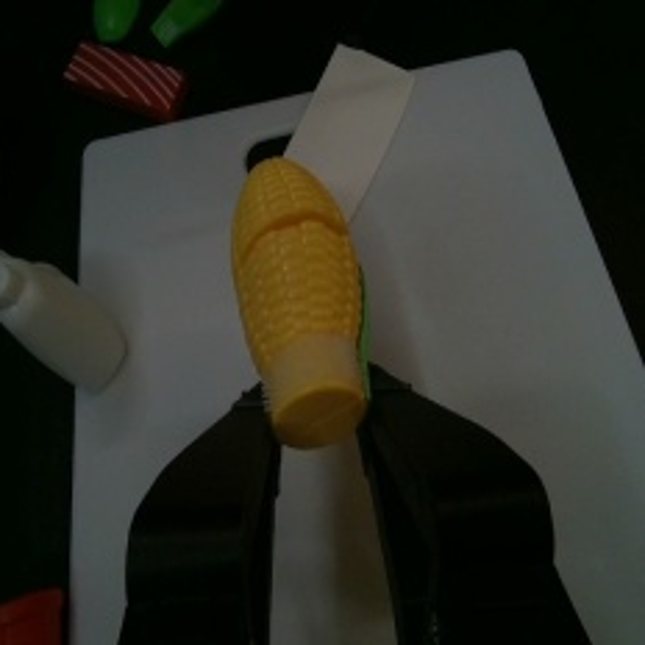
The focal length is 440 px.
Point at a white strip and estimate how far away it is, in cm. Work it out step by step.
Pixel: (362, 109)
Edge pixels: (305, 109), (385, 149)
Apparent span = sqrt((385 - 305)^2 + (149 - 109)^2) = 89 px
Real span: about 5.1 cm
Depth = focal length * real span / apparent span = 440 * 5.1 / 89 = 25.2 cm
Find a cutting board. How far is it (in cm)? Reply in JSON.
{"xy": [521, 265], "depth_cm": 22.2}
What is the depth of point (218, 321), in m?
0.22
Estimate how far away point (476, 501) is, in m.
0.07
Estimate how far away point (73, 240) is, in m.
0.25
